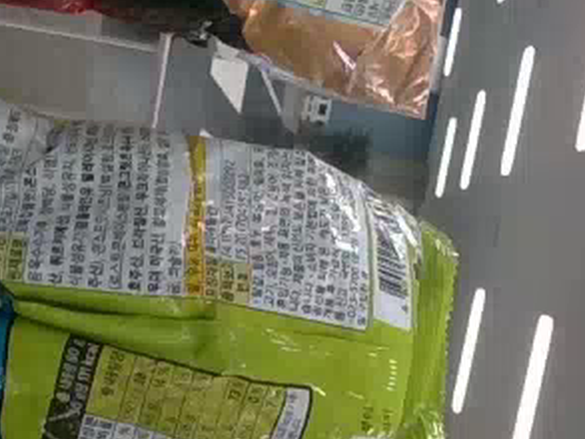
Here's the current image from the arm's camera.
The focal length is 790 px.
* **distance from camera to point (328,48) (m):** 0.23
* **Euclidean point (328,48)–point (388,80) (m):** 0.02
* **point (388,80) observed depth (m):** 0.24
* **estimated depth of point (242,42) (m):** 0.24
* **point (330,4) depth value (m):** 0.23
